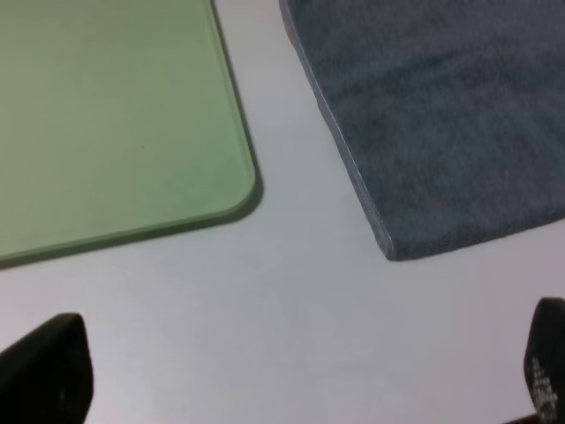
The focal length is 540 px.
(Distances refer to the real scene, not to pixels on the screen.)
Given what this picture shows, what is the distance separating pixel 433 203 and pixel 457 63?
0.470 ft

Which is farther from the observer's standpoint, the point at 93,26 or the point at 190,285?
the point at 93,26

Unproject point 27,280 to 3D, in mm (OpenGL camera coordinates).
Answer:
(-188, -51, -397)

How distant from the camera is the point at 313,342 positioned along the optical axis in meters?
0.372

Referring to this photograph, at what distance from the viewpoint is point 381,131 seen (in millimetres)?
445

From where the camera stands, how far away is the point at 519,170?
42.9 cm

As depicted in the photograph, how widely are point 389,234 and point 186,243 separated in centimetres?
15.5

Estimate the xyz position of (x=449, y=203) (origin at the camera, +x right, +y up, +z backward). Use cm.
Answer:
(12.7, 0.5, -41.5)

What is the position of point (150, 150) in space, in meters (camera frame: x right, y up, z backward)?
(-0.113, 0.051, -0.456)

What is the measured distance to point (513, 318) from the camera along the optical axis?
0.379m

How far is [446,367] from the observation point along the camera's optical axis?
361 millimetres

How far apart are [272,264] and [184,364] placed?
0.094 metres

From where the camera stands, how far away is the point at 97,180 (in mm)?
440

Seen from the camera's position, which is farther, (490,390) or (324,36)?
(324,36)

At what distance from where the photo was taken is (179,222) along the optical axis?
421 millimetres

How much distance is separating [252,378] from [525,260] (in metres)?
0.218

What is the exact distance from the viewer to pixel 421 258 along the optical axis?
1.326ft

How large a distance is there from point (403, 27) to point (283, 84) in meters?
0.121

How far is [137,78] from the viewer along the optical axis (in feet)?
1.637

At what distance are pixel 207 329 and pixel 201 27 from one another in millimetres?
307
